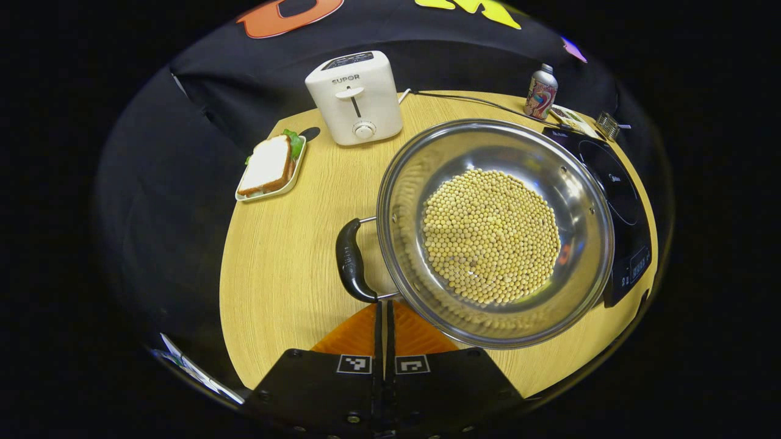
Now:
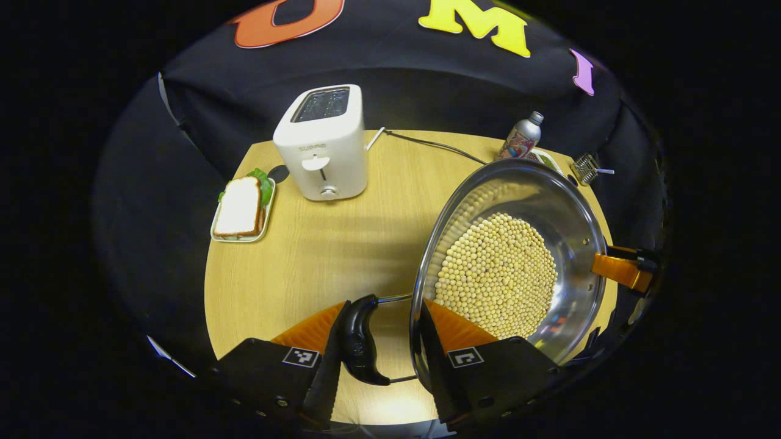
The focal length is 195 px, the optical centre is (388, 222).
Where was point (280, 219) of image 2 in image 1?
[311, 170]
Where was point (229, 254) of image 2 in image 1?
[254, 214]
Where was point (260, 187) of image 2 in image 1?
[290, 142]
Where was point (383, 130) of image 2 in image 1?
[409, 91]
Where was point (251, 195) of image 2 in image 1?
[279, 150]
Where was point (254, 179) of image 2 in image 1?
[283, 136]
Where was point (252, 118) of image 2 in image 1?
[275, 99]
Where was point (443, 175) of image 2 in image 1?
hidden
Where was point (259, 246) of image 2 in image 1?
[287, 200]
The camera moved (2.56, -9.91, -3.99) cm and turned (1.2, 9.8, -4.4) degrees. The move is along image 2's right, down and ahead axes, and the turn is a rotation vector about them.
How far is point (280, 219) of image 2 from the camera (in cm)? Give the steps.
Same point in image 1: (311, 170)
Lens distortion: too large to triangulate
Depth ≈ 31.8 cm
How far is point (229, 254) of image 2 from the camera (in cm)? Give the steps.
Same point in image 1: (254, 214)
Lens distortion: too large to triangulate
Depth ≈ 27.7 cm
